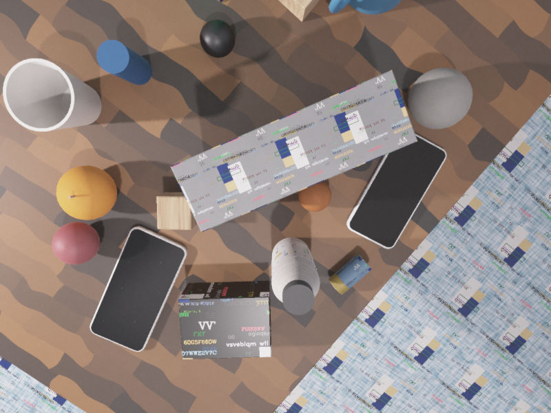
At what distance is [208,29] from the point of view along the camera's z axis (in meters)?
0.405

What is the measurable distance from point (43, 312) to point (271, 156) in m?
0.402

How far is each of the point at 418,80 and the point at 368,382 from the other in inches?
43.50

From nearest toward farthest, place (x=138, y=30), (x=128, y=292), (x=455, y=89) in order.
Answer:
(x=455, y=89)
(x=138, y=30)
(x=128, y=292)

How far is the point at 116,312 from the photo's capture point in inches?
19.19

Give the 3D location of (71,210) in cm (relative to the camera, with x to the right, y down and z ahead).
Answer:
(-22.8, 0.5, 41.9)

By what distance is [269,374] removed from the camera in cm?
51.2

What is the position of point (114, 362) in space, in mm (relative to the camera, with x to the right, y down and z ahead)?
(-219, 212, 508)

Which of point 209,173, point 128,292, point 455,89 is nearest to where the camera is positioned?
point 209,173

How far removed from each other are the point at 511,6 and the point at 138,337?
616 mm

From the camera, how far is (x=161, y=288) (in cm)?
48.3

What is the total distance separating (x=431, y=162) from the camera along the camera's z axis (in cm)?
45.9

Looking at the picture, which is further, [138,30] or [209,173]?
[138,30]

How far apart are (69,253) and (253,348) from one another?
0.792 feet

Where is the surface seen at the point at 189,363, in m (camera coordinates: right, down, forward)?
(-0.118, 0.214, 0.509)

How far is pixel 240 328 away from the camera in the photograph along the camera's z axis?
443 mm

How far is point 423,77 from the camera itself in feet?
1.345

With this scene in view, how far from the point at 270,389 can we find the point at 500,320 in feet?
3.320

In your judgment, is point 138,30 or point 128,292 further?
point 128,292

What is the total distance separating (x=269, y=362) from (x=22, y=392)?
1.172 metres

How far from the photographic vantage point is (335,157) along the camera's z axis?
0.307m

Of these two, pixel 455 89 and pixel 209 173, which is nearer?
pixel 209 173

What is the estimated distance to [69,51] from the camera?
0.443 metres
